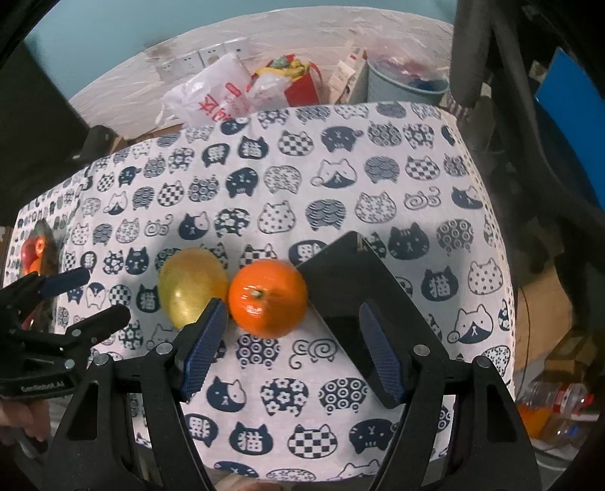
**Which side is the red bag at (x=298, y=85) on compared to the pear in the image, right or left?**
right

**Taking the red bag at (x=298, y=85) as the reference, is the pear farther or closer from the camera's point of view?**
closer

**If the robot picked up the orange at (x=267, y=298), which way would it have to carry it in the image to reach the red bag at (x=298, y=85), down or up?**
up

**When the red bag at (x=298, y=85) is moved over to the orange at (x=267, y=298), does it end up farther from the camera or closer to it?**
closer

